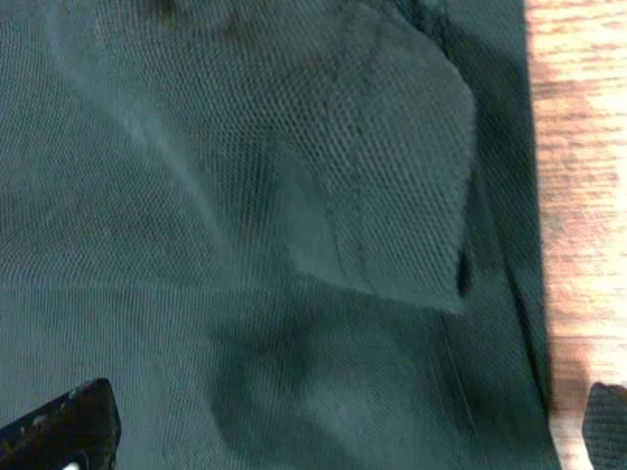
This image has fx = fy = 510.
How far from the camera would you say the point at (279, 276) is in m?
0.109 metres
Could you tell me how far apart the point at (465, 336) and the point at (279, 276) really are in m?
0.041 metres
Looking at this photo, what's the depth of the point at (465, 336) in m?
0.101 metres
how far away is the point at (537, 280) from the camera in this shot
(Unit: m)
0.095 metres
